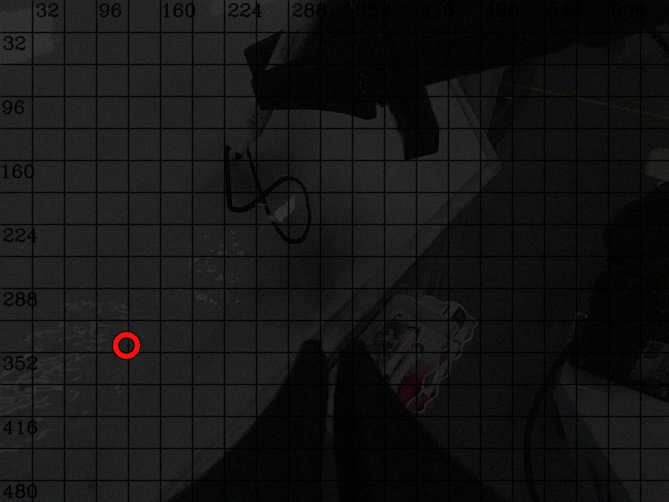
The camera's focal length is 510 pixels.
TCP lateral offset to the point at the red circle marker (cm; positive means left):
+10.7
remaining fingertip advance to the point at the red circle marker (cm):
13.6
